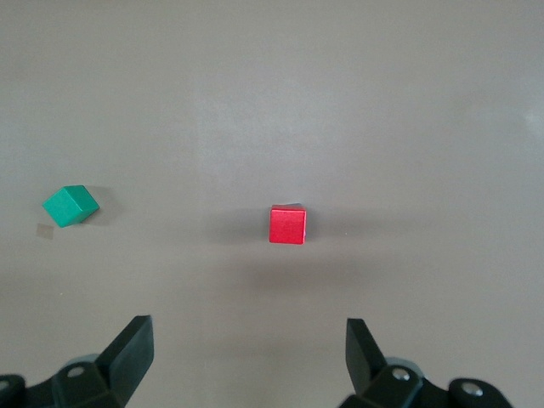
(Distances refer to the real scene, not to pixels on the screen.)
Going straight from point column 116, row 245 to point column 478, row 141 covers 64.1 cm.
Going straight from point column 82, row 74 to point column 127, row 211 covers 23.8 cm.
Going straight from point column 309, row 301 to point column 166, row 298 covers 25.5 cm.
